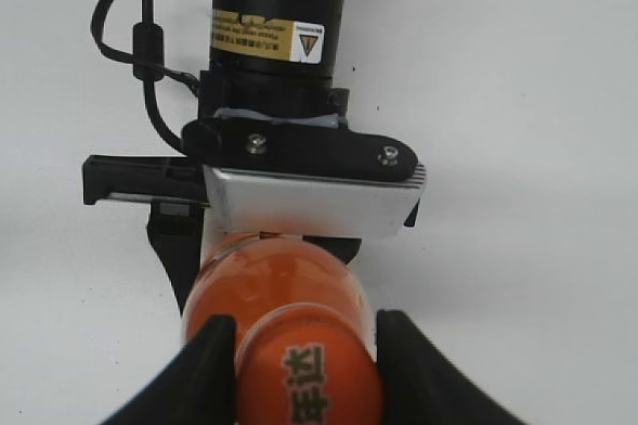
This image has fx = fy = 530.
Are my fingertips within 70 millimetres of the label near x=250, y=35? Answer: No
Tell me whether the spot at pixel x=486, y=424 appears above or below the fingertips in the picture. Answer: Below
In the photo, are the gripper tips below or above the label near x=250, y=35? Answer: Below
